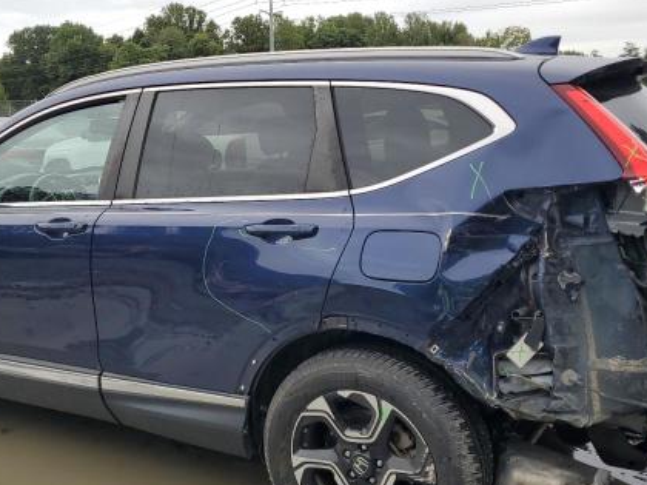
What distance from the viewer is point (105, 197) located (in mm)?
3437

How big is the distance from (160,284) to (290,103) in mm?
895

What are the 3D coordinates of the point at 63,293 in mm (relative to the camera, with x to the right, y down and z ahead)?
(-1160, 226, 3448)

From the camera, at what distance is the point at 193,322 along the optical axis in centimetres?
314

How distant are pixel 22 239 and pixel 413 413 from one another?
1985 millimetres

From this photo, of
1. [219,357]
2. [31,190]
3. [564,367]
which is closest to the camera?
[564,367]

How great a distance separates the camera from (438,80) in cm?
290

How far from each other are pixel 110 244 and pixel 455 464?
5.47 feet

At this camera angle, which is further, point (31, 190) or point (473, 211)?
point (31, 190)

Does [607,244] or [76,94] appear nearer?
[607,244]

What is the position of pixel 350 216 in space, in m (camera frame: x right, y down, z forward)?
(0.09, -0.09, 2.85)

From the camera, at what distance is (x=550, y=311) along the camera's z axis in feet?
8.55

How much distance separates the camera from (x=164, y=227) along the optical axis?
10.5ft

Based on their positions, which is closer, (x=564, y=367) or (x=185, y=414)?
(x=564, y=367)

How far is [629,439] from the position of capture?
2.89 meters

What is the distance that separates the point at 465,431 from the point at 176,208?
145 centimetres

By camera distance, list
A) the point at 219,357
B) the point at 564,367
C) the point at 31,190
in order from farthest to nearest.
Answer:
1. the point at 31,190
2. the point at 219,357
3. the point at 564,367

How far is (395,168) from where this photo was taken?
2869mm

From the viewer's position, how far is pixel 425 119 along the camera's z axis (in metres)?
2.88

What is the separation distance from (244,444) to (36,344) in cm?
117

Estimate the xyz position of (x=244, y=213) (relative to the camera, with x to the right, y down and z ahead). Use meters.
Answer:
(-0.31, -0.11, 3.06)

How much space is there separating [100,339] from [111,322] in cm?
11

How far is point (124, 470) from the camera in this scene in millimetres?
3759
